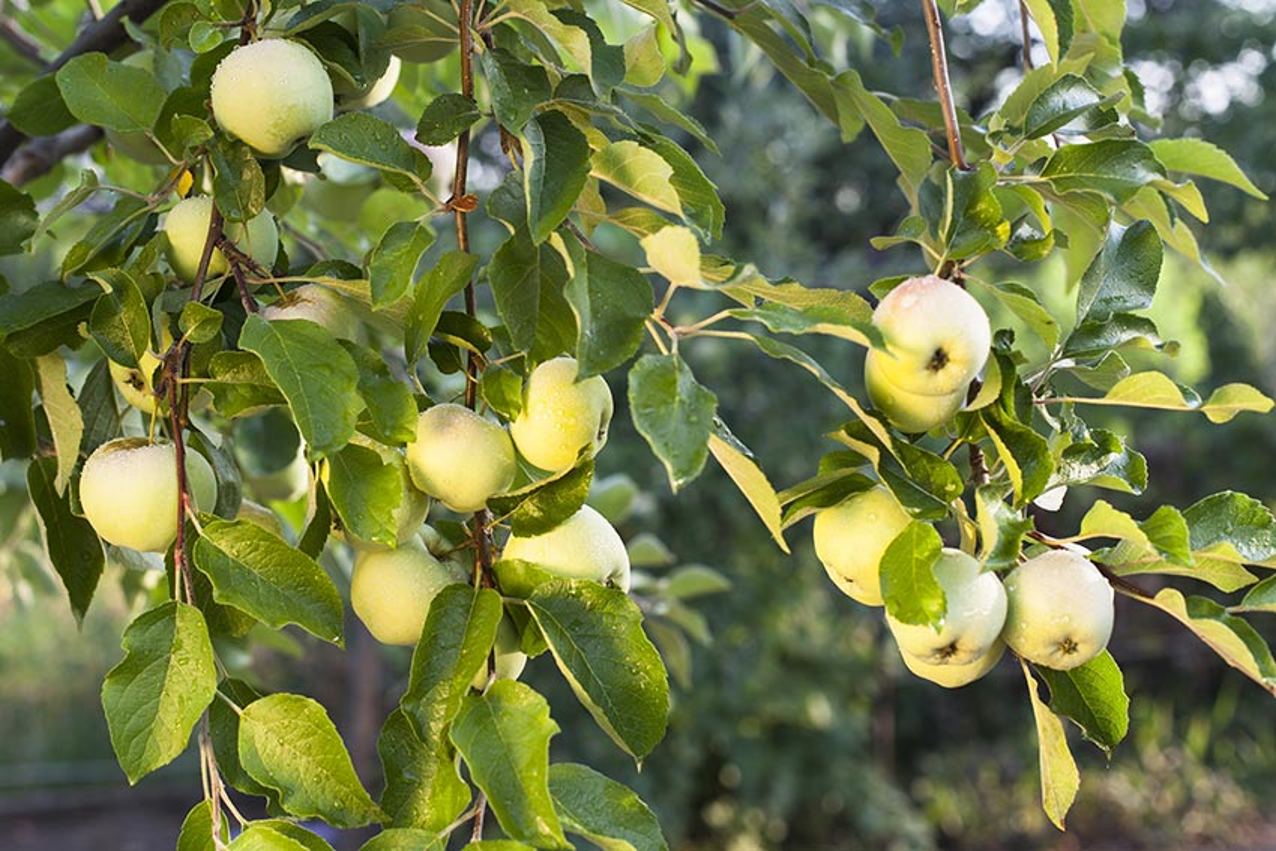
**Question:** Please check if the apple located at (926, 351)'s width goes beyond 10 centimetres. Return a boolean.
**Answer:** False

**Question:** Determine whether the green leaf located at (158, 688) is narrower than 3.2 centimetres. Return a boolean.
**Answer:** False

**Question:** Can you estimate how long the green leaf located at (158, 688) is, in cm? Use a full sentence.
**Answer:** End to end, the green leaf located at (158, 688) spans about 7.6 centimetres.

**Question:** Check whether the width of the green apple located at (140, 491) is under 2.4 centimetres. Return a boolean.
**Answer:** False

